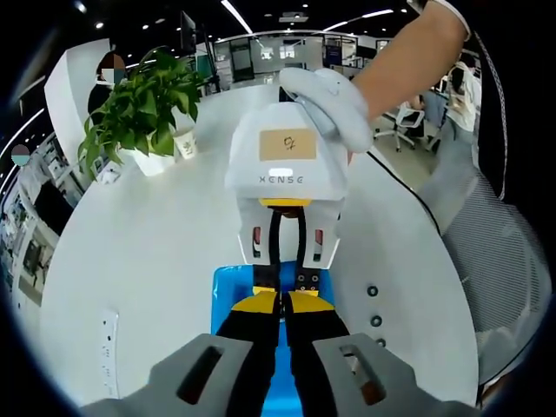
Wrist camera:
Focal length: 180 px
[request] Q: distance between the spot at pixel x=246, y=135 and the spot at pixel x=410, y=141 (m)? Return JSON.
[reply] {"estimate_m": 2.434}
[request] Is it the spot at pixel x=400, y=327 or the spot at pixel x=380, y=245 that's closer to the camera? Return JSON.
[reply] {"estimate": "spot at pixel x=400, y=327"}
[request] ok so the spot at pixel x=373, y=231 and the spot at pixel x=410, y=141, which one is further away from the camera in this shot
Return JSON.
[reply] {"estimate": "spot at pixel x=410, y=141"}
